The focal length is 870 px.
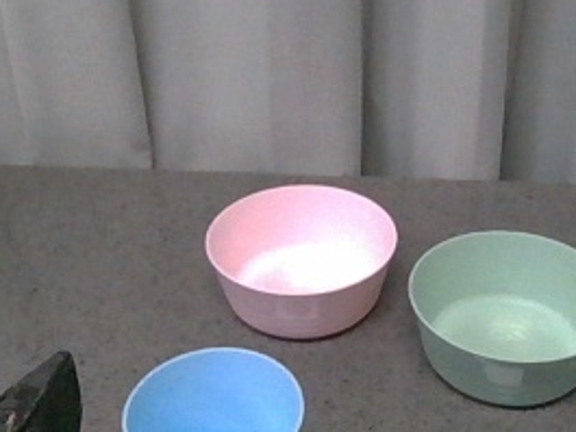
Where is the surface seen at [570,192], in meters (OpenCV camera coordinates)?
(0.221, -0.019, 0.664)

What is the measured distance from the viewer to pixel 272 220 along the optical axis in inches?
23.49

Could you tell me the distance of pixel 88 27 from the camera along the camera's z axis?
25.43 inches

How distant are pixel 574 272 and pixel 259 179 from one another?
0.898 feet

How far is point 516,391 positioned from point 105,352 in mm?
241

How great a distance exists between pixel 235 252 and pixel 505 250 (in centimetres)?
17.4

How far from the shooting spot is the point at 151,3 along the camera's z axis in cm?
65.1

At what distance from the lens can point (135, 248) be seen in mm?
619

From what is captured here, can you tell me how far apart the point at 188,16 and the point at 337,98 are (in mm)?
129

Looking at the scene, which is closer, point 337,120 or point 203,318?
point 203,318

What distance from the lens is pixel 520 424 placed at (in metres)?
0.463

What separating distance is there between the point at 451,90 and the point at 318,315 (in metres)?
0.235

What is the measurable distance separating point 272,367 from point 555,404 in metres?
0.176

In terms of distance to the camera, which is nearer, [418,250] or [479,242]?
[479,242]

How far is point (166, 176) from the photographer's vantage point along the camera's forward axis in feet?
2.295

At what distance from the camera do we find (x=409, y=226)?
24.89 inches

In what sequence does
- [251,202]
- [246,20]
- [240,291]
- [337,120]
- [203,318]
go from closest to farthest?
[240,291] < [203,318] < [251,202] < [246,20] < [337,120]

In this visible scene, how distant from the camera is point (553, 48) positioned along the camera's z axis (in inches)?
25.73

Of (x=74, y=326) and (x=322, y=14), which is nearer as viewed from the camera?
(x=74, y=326)

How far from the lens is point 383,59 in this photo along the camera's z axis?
66.7 cm

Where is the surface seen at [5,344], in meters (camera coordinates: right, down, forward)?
(-0.170, 0.077, 0.540)

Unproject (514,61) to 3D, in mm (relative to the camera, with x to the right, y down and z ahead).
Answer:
(177, -121, 662)

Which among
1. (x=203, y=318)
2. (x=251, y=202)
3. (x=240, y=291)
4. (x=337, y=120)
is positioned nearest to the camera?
(x=240, y=291)
